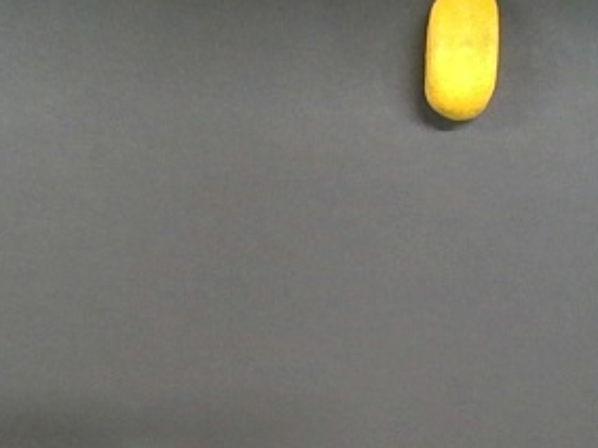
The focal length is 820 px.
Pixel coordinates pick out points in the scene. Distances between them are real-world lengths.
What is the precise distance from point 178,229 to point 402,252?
0.158 meters

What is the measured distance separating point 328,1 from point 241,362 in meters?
0.256

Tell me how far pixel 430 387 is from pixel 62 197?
293mm

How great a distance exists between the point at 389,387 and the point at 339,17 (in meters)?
0.259

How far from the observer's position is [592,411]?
572mm

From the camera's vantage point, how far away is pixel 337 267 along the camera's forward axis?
0.575 meters

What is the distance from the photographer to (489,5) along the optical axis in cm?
53.3

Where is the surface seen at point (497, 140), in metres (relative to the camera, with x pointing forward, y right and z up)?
(0.568, 0.137, 0.056)

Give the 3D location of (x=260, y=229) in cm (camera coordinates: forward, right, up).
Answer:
(57.6, -2.6, -0.5)

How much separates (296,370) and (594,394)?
8.50 inches

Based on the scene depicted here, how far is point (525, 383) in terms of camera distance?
57.4 cm

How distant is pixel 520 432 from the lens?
575 millimetres

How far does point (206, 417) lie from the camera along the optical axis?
0.583 m

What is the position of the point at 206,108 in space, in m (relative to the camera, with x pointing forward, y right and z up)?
(0.574, -0.064, 0.077)

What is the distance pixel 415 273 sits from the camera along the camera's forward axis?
1.881 ft

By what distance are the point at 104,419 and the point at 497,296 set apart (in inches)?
11.70

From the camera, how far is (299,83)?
571mm

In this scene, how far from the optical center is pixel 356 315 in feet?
1.890
